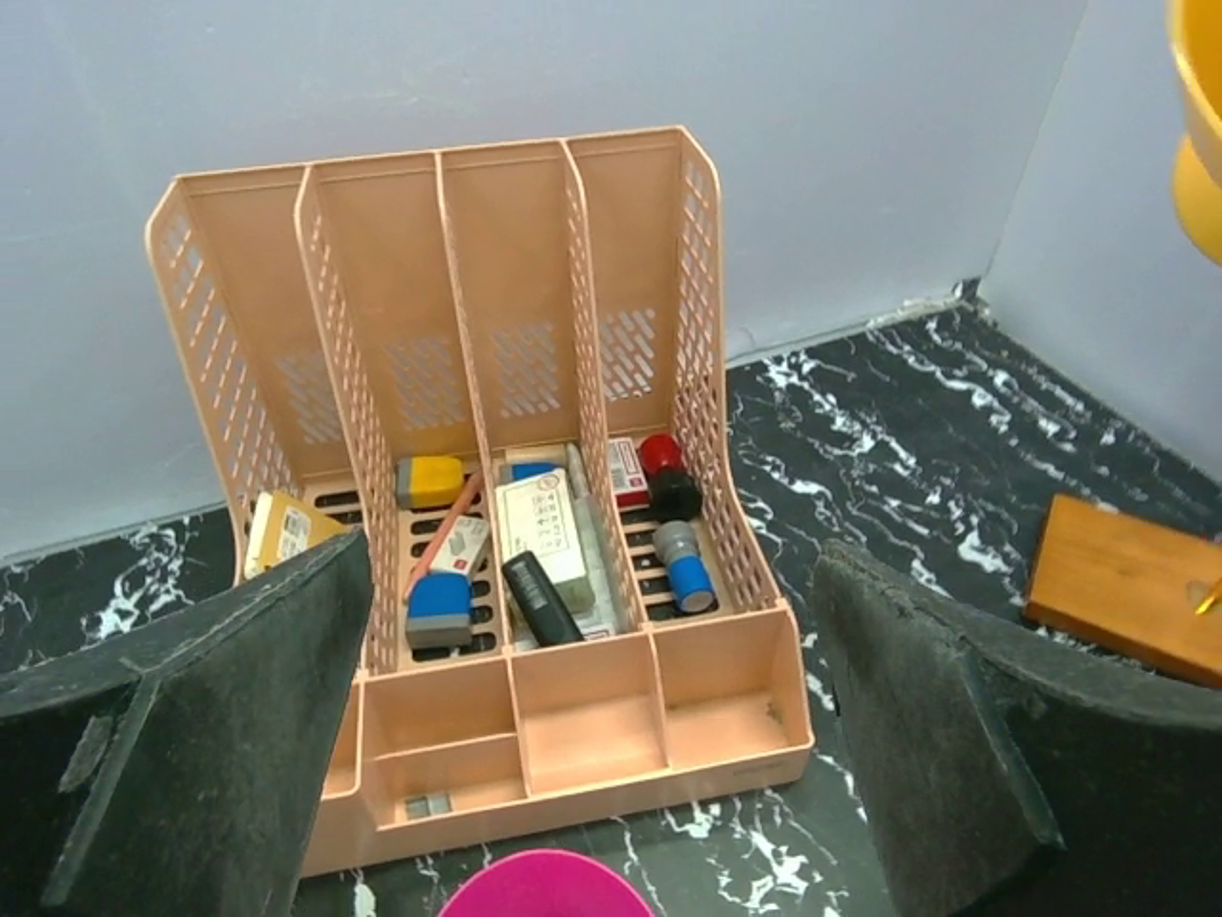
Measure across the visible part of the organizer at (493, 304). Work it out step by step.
True span ≈ 41.3 cm
Edges: (421, 151), (542, 828)
Apparent span = √((542 - 421)² + (828 - 151)²) = 688 px
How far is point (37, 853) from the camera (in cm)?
6.3
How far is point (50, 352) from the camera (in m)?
0.537
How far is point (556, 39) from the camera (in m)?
0.540
